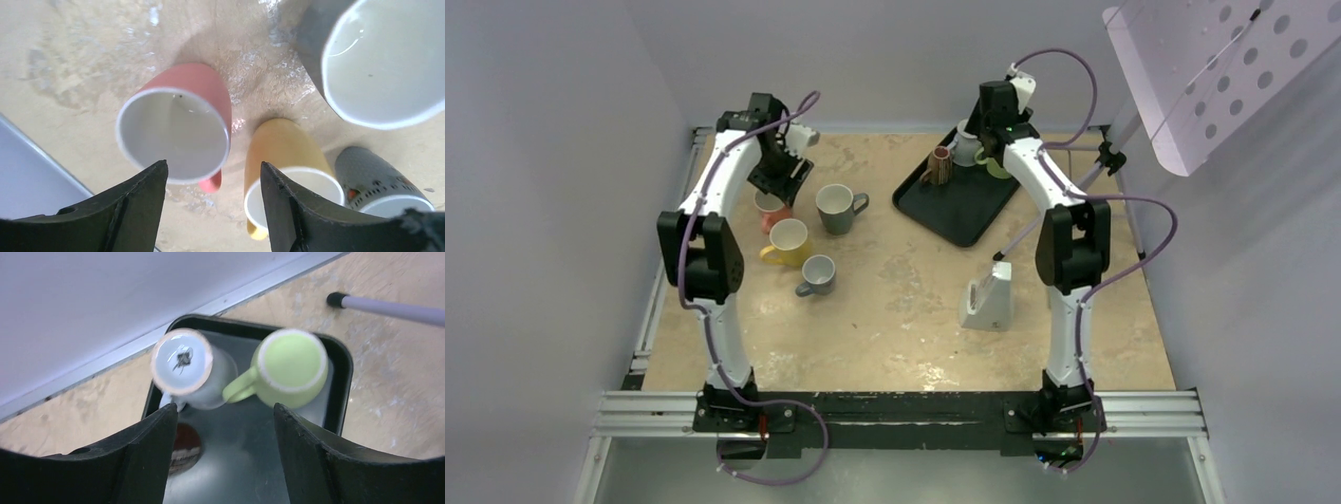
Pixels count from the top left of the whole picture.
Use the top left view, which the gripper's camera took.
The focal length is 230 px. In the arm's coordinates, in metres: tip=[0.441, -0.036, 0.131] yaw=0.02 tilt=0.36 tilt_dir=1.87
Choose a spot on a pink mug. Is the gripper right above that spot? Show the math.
Pink mug: at (173, 134)
Where the gripper would land: (218, 142)
Gap right in the picture ~ -0.045 m
Gap up in the picture ~ -0.012 m, after correcting for the viewing angle (in raw pixels, the point is above the landing spot)
Picture right, in the arm's axes = (cos(yaw), sin(yaw)) = (cos(0.02), sin(0.02)) = (1.000, 0.020)
Picture up, in the arm's axes = (-sin(yaw), cos(yaw)) = (-0.020, 1.000)
Move = gap right * picture right + gap up * picture up = -0.045 * (1.000, 0.020) + (-0.012) * (-0.020, 1.000) = (-0.045, -0.013) m
New position = tip + move = (0.441, -0.036) + (-0.045, -0.013) = (0.396, -0.049) m
Distance to move = sqrt((-0.045)**2 + (-0.013)**2) = 0.047 m
Lined up (within 0.02 m)? 0.047 >= 0.02, so no
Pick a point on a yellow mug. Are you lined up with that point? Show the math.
Yellow mug: at (290, 147)
Where the gripper would land: (218, 142)
Gap right in the picture ~ 0.058 m
Gap up in the picture ~ -0.013 m
Picture right, in the arm's axes = (cos(yaw), sin(yaw)) = (cos(0.02), sin(0.02)) = (1.000, 0.020)
Picture up, in the arm's axes = (-sin(yaw), cos(yaw)) = (-0.020, 1.000)
Move = gap right * picture right + gap up * picture up = 0.058 * (1.000, 0.020) + (-0.013) * (-0.020, 1.000) = (0.058, -0.012) m
New position = tip + move = (0.441, -0.036) + (0.058, -0.012) = (0.499, -0.048) m
Distance to move = sqrt(0.058**2 + (-0.012)**2) = 0.059 m
Lined up (within 0.02 m)? 0.059 >= 0.02, so no
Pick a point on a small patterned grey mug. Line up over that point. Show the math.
Small patterned grey mug: at (374, 181)
Where the gripper would land: (218, 142)
Gap right in the picture ~ 0.145 m
Gap up in the picture ~ -0.052 m
Picture right, in the arm's axes = (cos(yaw), sin(yaw)) = (cos(0.02), sin(0.02)) = (1.000, 0.020)
Picture up, in the arm's axes = (-sin(yaw), cos(yaw)) = (-0.020, 1.000)
Move = gap right * picture right + gap up * picture up = 0.145 * (1.000, 0.020) + (-0.052) * (-0.020, 1.000) = (0.146, -0.049) m
New position = tip + move = (0.441, -0.036) + (0.146, -0.049) = (0.587, -0.085) m
Distance to move = sqrt(0.146**2 + (-0.049)**2) = 0.154 m
Lined up to begin with (within 0.02 m)? 0.154 >= 0.02, so no
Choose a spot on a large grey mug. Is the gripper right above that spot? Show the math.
Large grey mug: at (383, 57)
Where the gripper would land: (218, 142)
Gap right in the picture ~ 0.122 m
Gap up in the picture ~ 0.060 m
Picture right, in the arm's axes = (cos(yaw), sin(yaw)) = (cos(0.02), sin(0.02)) = (1.000, 0.020)
Picture up, in the arm's axes = (-sin(yaw), cos(yaw)) = (-0.020, 1.000)
Move = gap right * picture right + gap up * picture up = 0.122 * (1.000, 0.020) + 0.060 * (-0.020, 1.000) = (0.121, 0.062) m
New position = tip + move = (0.441, -0.036) + (0.121, 0.062) = (0.562, 0.026) m
Distance to move = sqrt(0.121**2 + 0.062**2) = 0.136 m
Lined up (within 0.02 m)? 0.136 >= 0.02, so no
